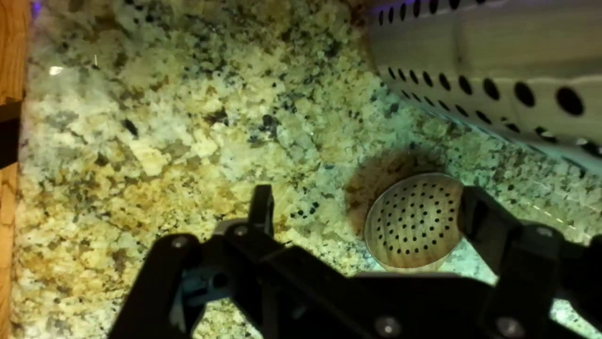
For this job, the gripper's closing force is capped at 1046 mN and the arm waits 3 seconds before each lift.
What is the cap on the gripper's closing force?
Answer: The gripper's closing force is capped at 1046 mN.
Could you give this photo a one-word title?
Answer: Countertop
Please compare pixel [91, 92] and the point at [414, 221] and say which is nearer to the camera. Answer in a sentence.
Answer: Between pixel [91, 92] and the point at [414, 221], the one that comes first in depth is pixel [91, 92].
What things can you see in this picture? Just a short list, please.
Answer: Speckled countertop, round perforated metal piece, metal container with holes, black gripper
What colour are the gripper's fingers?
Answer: Black
